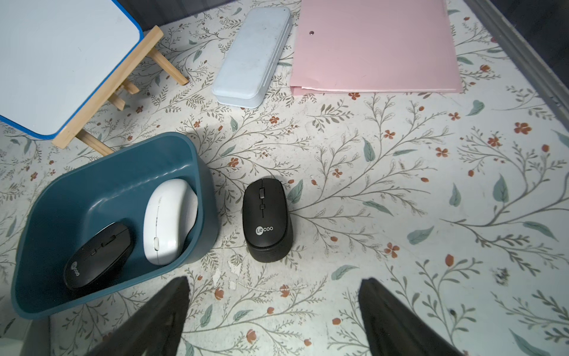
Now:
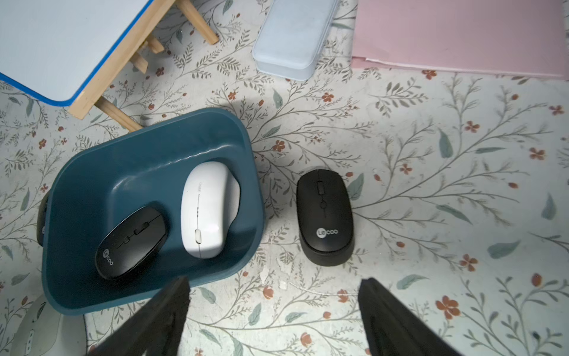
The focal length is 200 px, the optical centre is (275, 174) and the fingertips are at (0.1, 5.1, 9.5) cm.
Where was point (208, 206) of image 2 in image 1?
[166, 215]
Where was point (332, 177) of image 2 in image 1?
[273, 184]
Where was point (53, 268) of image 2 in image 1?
[22, 279]
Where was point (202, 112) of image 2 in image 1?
[161, 136]
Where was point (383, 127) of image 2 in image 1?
[318, 140]
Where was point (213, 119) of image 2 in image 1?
[172, 142]
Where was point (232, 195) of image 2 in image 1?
[189, 207]
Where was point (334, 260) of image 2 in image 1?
[273, 255]
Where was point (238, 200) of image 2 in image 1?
[196, 211]
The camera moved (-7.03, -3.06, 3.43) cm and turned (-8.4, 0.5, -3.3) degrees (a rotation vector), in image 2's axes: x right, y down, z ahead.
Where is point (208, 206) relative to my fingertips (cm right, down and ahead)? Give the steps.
Same point in image 1: (166, 215)
Lens distortion: small
Without the rotation = (166, 215) rotated by (8.4, -0.5, 3.3) degrees = (164, 179)
Disparity in x = 164 − 208 = -44 px
Pixels from centre = 164 − 275 = -111 px
Depth = (focal length × move right − pixels from centre × move ahead) / disparity = (200 × (-7.03) − (-111) × 3.43) / (-44) = (-1406 − (-380.73)) / (-44) = -1025.27 / (-44) = 23.3 cm
Right of the camera ≈ -7.8 cm
Down from the camera ≈ 3.5 cm
Offset = (right, down, depth) − fingertips = (-7.8, 3.5, 23.3) − (0.1, 5.1, 9.5) = (-7.9, -1.6, 13.8) cm
Is that point where the fingertips would close? no
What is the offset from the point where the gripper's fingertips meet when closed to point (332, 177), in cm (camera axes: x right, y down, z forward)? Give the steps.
Same point in image 1: (273, 184)
Lens distortion: small
Without the rotation = (273, 184) rotated by (8.4, -0.5, 3.3) degrees = (272, 154)
Disparity in x = 272 − 332 = -60 px
Pixels from centre = 272 − 275 = -3 px
Depth = (focal length × move right − pixels from centre × move ahead) / disparity = (200 × (-7.03) − (-3) × 3.43) / (-60) = (-1406 − (-10.29)) / (-60) = -1395.71 / (-60) = 23.3 cm
Right of the camera = (x − centre x) × depth / focal length = (332 − 275) × 23.3 / 200 = 6.6 cm
Down from the camera = (y − centre y) × depth / focal length = (177 − 174) × 23.3 / 200 = 0.3 cm
Offset = (right, down, depth) − fingertips = (6.6, 0.3, 23.3) − (0.1, 5.1, 9.5) = (6.5, -4.8, 13.8) cm
Is that point where the fingertips would close? no
